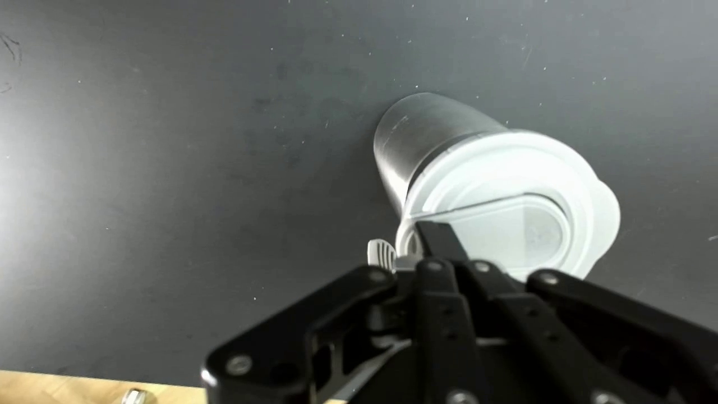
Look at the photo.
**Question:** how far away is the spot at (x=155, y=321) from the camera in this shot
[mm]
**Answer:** 463

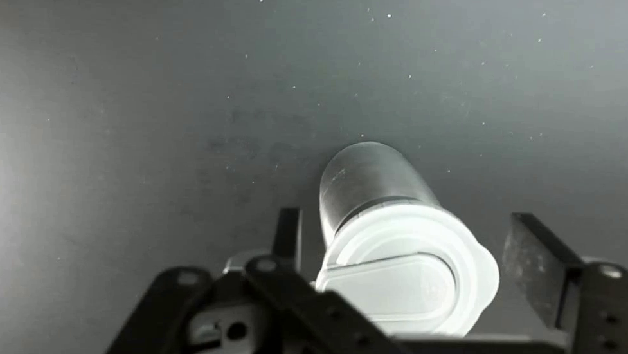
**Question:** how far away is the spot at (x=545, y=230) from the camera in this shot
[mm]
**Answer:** 146

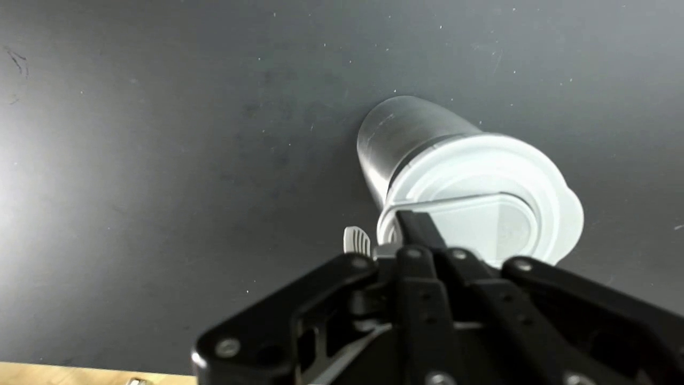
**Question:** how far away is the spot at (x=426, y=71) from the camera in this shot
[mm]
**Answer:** 389

